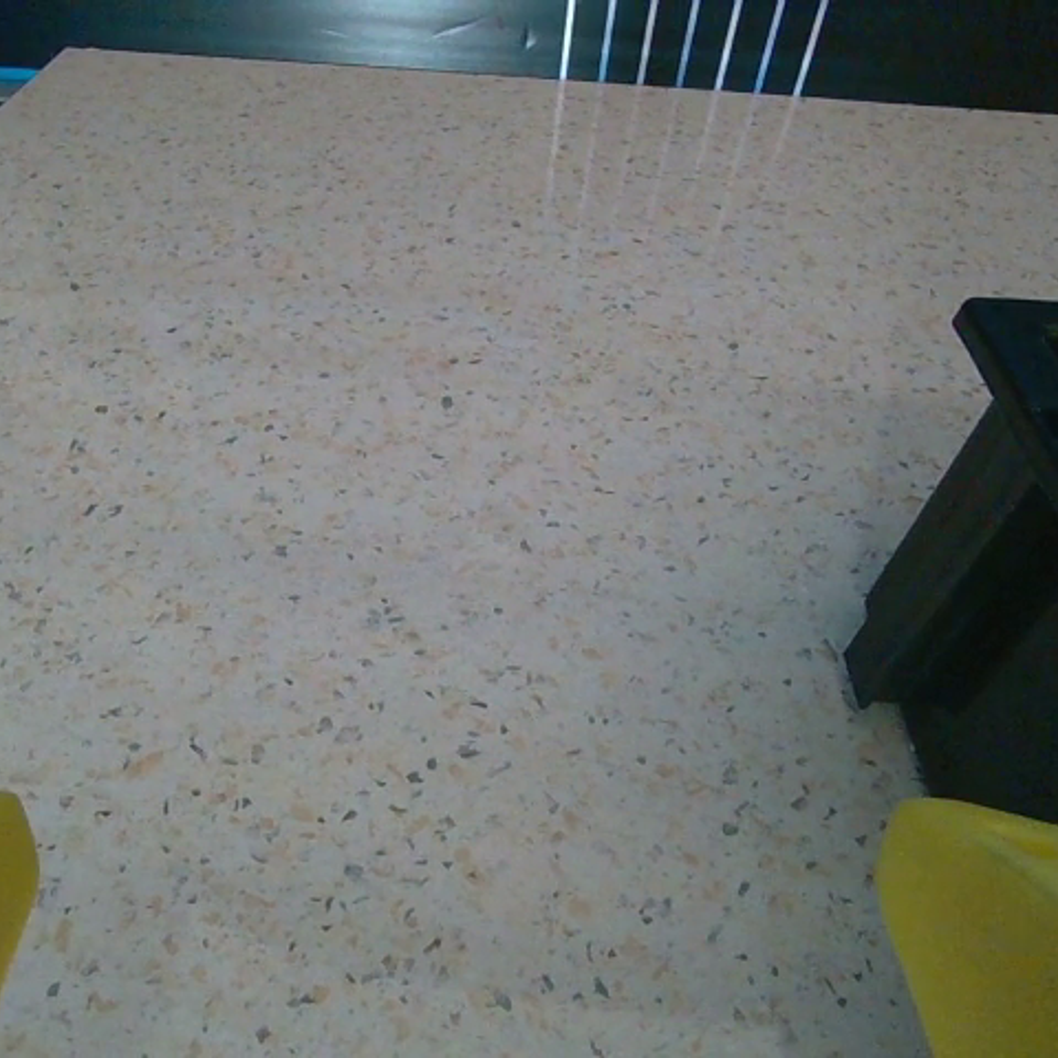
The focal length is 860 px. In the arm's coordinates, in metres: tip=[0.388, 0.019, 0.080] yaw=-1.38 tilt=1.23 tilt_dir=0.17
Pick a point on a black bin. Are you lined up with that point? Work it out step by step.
Black bin: pixel (1015, 574)
Spot straight below the gripper: (436, 1016)
Offset right in the image ≈ 0.095 m
Offset up in the image ≈ 0.055 m
Image right, in the arm's axes = (cos(yaw), sin(yaw)) = (cos(-1.38), sin(-1.38)) = (0.190, -0.982)
Image up, in the arm's axes = (-sin(yaw), cos(yaw)) = (0.982, 0.190)
Move = offset right · image right + offset up · image up = 0.095 · (0.190, -0.982) + 0.055 · (0.982, 0.190) = (0.072, -0.083) m
Target = tip + move = (0.388, 0.019) + (0.072, -0.083) = (0.460, -0.064) m
Length of the move = √(0.072² + (-0.083)²) = 0.110 m
Lined up (within 0.02 m)? 0.110 ≥ 0.02, so no
